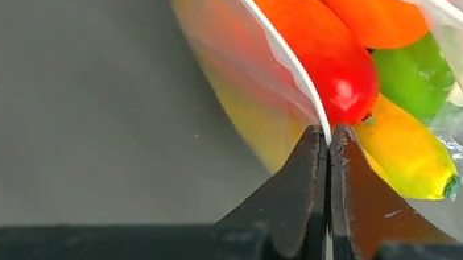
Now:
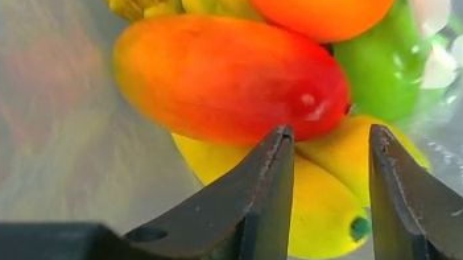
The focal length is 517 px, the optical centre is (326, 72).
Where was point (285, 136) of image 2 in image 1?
on the gripper
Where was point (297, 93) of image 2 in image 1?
moved
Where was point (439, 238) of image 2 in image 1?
on the gripper
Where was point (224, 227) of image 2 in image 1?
on the gripper
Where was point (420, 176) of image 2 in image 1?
on the gripper
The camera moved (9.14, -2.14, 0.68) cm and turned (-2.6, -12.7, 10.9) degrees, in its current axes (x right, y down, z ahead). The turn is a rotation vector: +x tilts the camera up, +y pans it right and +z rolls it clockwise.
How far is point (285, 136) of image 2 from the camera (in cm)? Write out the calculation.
Match in image 1: it moves with the camera, so can't triangulate
Estimated depth ~ 13.5 cm
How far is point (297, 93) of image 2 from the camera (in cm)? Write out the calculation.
Match in image 1: it moved, so can't triangulate
Estimated depth ~ 20.0 cm
